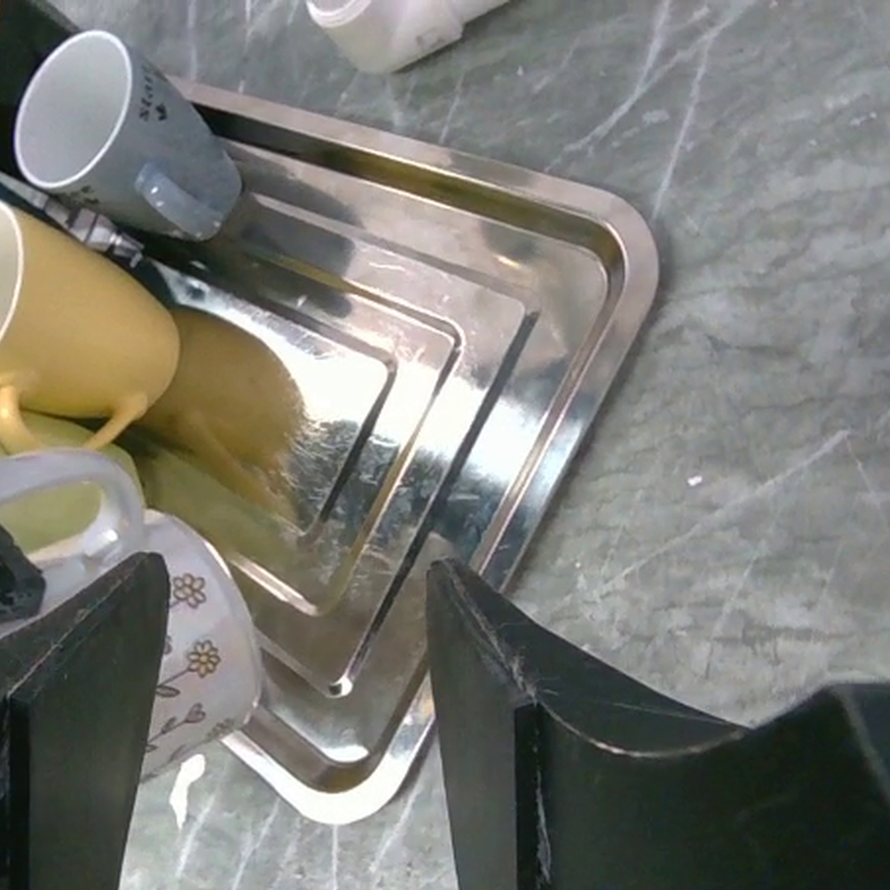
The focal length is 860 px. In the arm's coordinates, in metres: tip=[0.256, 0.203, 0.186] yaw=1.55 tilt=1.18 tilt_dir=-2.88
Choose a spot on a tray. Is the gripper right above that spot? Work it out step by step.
Tray: at (427, 279)
Where the gripper would land: (602, 618)
Offset right in the image ≈ -0.061 m
Offset up in the image ≈ 0.139 m
Image right, in the arm's axes = (cos(yaw), sin(yaw)) = (cos(1.55), sin(1.55)) = (0.021, 1.000)
Image up, in the arm's axes = (-sin(yaw), cos(yaw)) = (-1.000, 0.021)
Move = offset right × image right + offset up × image up = -0.061 × (0.021, 1.000) + 0.139 × (-1.000, 0.021) = (-0.140, -0.058) m
New position = tip + move = (0.256, 0.203) + (-0.140, -0.058) = (0.116, 0.145) m
Distance to move = √((-0.140)² + (-0.058)²) = 0.152 m
Lined up (within 0.02 m)? 0.152 ≥ 0.02, so no
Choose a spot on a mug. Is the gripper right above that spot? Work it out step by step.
Mug: at (114, 142)
Where the gripper would land: (602, 618)
Offset right in the image ≈ -0.149 m
Offset up in the image ≈ 0.184 m
Image right, in the arm's axes = (cos(yaw), sin(yaw)) = (cos(1.55), sin(1.55)) = (0.021, 1.000)
Image up, in the arm's axes = (-sin(yaw), cos(yaw)) = (-1.000, 0.021)
Move = offset right × image right + offset up × image up = -0.149 × (0.021, 1.000) + 0.184 × (-1.000, 0.021) = (-0.187, -0.145) m
New position = tip + move = (0.256, 0.203) + (-0.187, -0.145) = (0.069, 0.058) m
Distance to move = √((-0.187)² + (-0.145)²) = 0.237 m
Lined up (within 0.02 m)? 0.237 ≥ 0.02, so no
